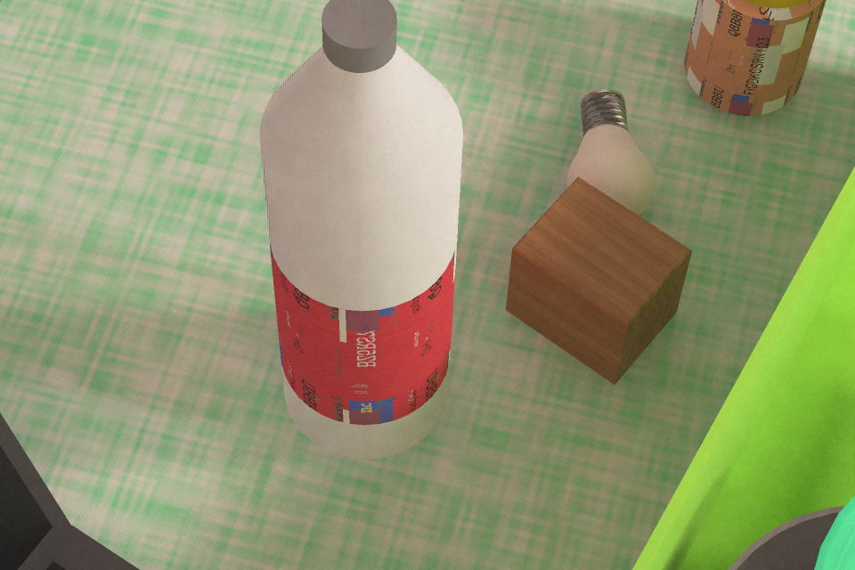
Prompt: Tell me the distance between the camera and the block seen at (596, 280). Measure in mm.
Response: about 997 mm

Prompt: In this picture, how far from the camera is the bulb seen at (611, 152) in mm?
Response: about 1060 mm

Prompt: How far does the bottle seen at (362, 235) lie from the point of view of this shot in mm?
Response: about 828 mm

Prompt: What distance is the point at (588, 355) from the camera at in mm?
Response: about 1036 mm

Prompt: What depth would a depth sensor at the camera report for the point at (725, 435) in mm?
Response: about 858 mm

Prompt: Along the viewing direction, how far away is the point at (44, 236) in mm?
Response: about 1083 mm

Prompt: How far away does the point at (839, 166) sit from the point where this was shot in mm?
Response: about 1117 mm

